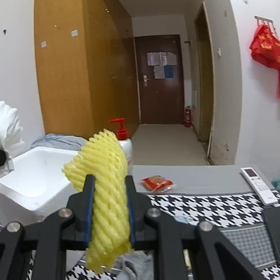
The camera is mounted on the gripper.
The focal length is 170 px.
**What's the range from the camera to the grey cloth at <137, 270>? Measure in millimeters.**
211 millimeters.

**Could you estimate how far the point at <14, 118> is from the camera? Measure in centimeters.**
16.4 centimeters.

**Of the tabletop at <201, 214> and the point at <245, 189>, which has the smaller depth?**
The tabletop at <201, 214>.

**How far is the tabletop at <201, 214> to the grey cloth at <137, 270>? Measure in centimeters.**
20.9 centimeters.

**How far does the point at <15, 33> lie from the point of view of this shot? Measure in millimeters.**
1023 millimeters.

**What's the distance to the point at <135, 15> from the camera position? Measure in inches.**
125.4 inches.

